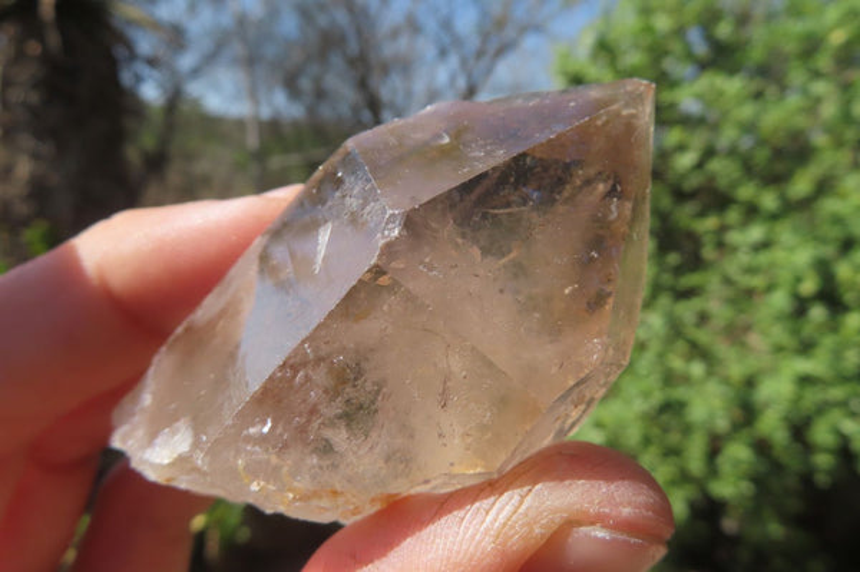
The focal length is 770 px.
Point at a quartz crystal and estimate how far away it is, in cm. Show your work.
Position in the image: (413, 313)
Edge pixels: (159, 480), (650, 149)
Span in the image = √((650 - 159)² + (480 - 149)²) = 592 px
Physical span ≈ 5.6 cm
Depth = focal length × physical span / span in the image = 770 × 5.6 / 592 = 7.3 cm
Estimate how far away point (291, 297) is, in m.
0.075
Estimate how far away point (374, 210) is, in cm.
7.1
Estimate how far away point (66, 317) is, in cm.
9.5
